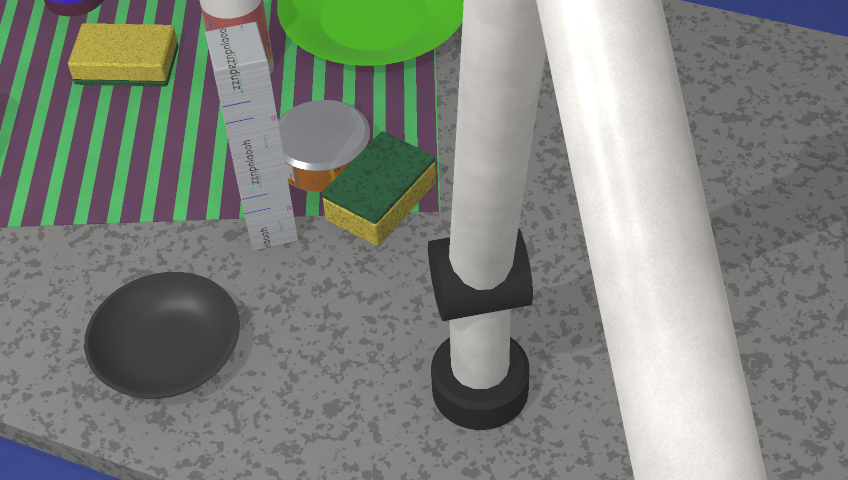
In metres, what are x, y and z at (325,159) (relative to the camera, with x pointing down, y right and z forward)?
(-0.068, -0.083, 1.109)

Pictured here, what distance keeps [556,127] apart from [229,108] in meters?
0.33

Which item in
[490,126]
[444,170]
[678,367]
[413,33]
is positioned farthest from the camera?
[413,33]

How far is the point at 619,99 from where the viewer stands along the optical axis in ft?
1.43

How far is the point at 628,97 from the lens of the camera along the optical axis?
0.43 m

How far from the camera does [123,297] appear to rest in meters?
1.04

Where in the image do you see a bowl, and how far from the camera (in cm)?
[162,335], 103.7 cm

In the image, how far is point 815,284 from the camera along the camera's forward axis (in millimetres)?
1051

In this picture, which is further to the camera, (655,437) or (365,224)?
(365,224)

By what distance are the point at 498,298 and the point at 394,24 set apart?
472 millimetres

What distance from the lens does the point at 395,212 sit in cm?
109.0

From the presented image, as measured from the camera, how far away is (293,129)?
3.719 ft

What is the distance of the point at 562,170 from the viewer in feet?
3.74

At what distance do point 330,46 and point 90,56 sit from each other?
221mm

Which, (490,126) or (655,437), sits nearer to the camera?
(655,437)

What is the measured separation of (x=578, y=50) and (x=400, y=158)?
670 mm

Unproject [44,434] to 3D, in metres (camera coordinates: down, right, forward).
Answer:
(0.145, -0.284, 0.987)

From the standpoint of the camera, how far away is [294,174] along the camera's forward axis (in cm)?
111.9
